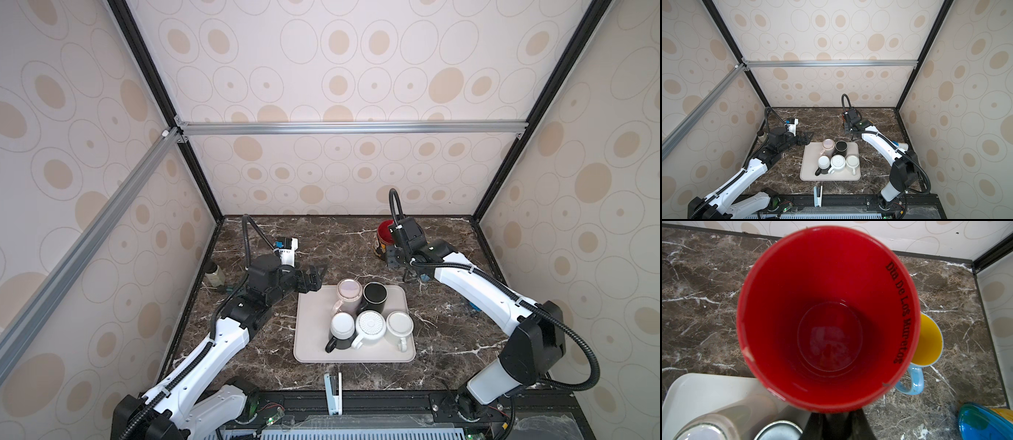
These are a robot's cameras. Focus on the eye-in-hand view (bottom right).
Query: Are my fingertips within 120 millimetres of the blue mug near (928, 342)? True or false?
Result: False.
